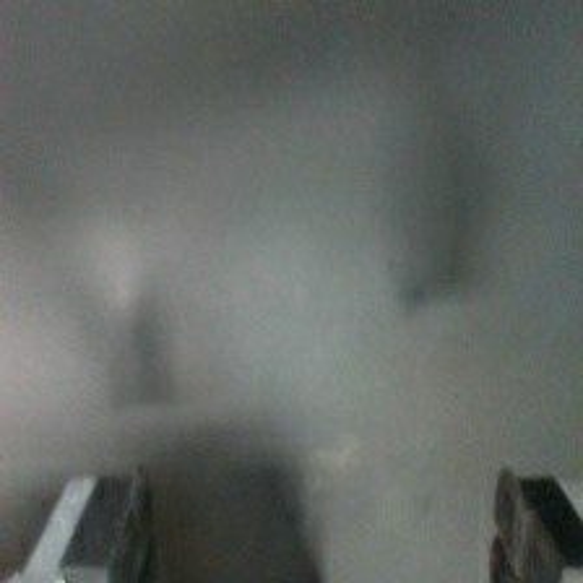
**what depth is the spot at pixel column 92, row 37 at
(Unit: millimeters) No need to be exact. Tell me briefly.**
The depth is 73 mm.

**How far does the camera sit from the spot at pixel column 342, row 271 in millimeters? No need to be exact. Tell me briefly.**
92 mm or so.

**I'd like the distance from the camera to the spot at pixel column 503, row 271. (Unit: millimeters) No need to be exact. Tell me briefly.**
Around 99 mm.

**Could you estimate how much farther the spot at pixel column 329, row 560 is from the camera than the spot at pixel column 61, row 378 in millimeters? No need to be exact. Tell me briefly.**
Around 27 mm, I think.

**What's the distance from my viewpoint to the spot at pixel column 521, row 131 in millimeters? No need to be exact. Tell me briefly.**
I'd estimate 90 mm.

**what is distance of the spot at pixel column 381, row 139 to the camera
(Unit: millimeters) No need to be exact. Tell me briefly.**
Its depth is about 85 mm.

